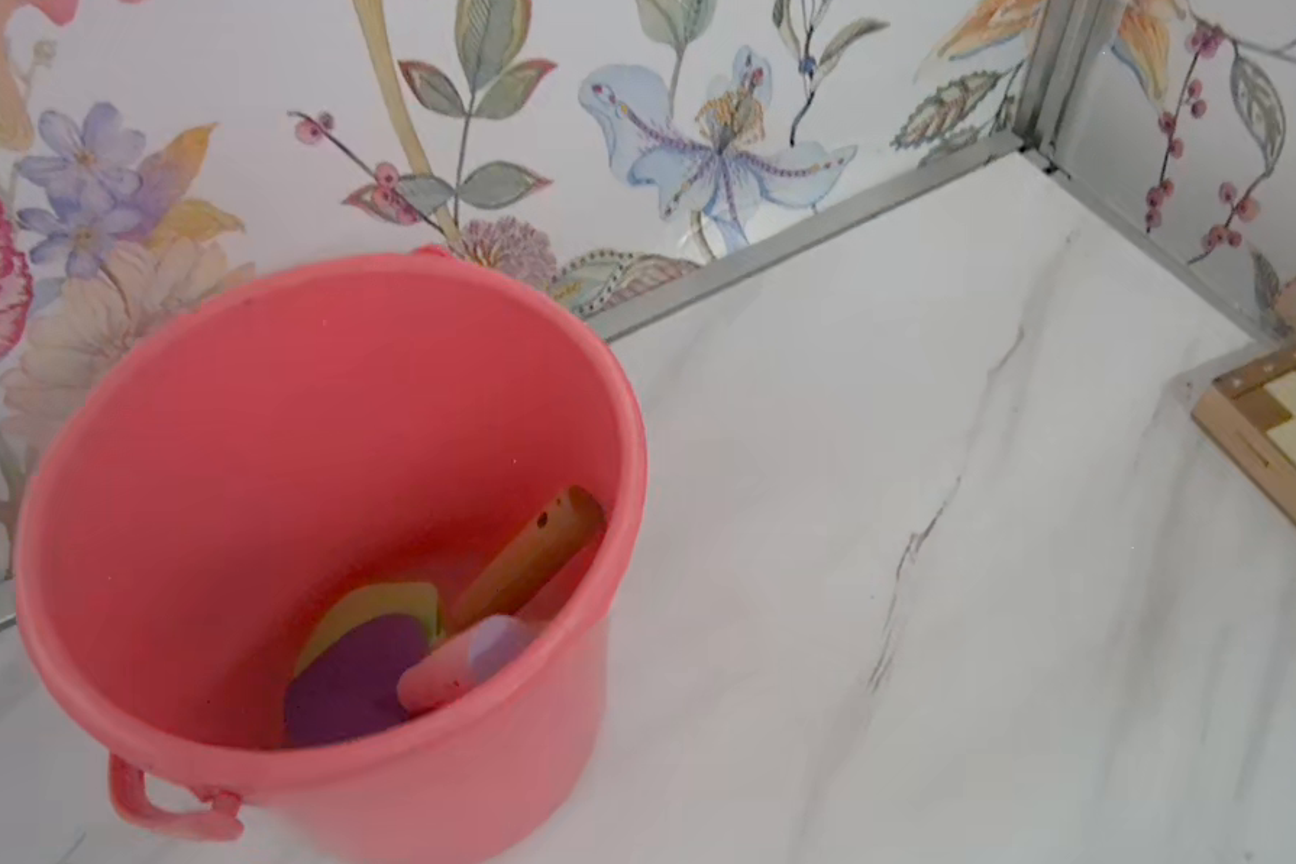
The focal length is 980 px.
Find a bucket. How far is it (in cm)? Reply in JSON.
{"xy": [184, 426], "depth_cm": 39.5}
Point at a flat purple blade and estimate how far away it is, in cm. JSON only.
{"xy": [346, 686], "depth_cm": 44.5}
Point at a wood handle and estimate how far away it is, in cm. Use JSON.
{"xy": [530, 553], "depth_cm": 40.1}
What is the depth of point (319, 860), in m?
0.435
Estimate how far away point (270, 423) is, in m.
0.429
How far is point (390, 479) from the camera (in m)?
0.480
